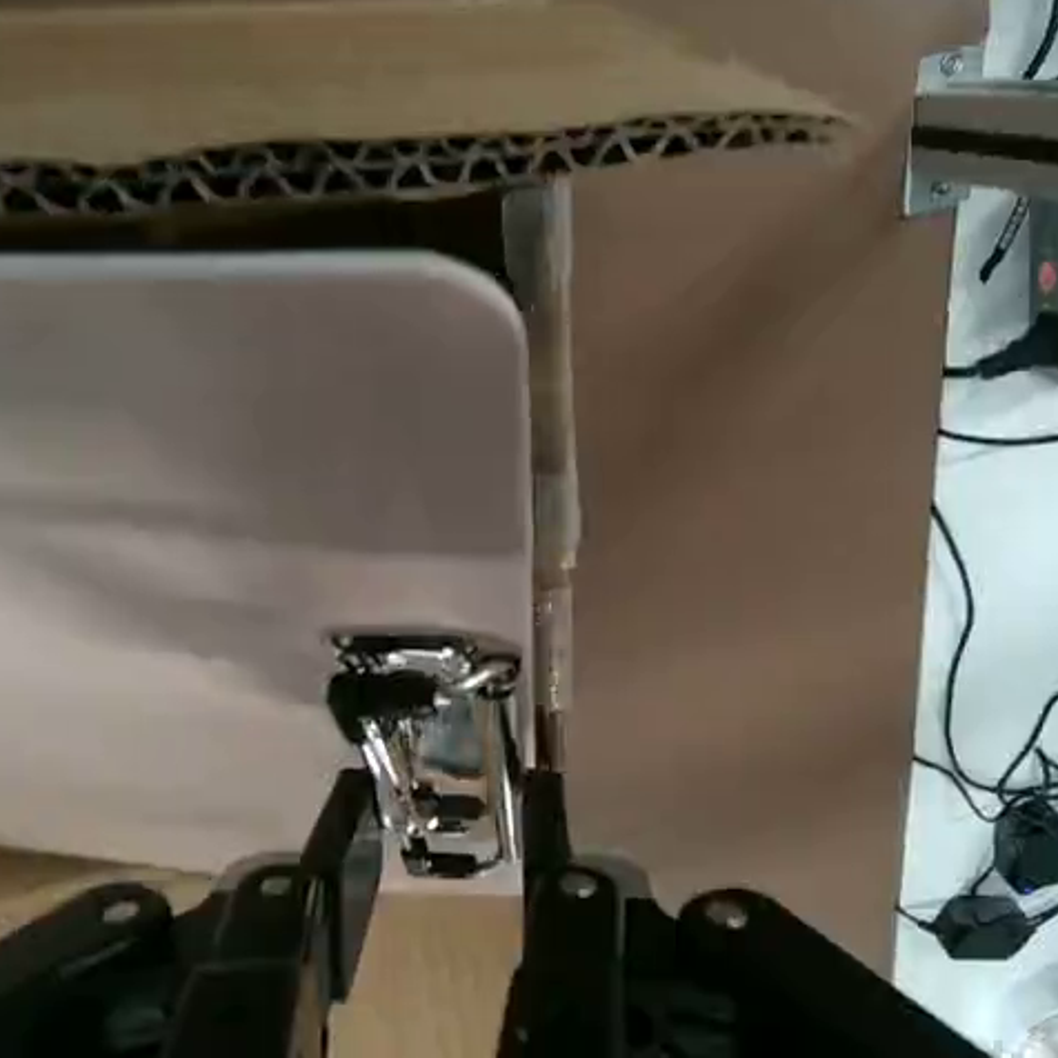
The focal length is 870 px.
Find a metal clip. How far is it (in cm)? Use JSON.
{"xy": [423, 701], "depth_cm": 13.6}
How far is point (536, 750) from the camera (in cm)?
14.8
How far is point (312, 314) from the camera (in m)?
0.109
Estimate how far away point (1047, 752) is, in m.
0.746
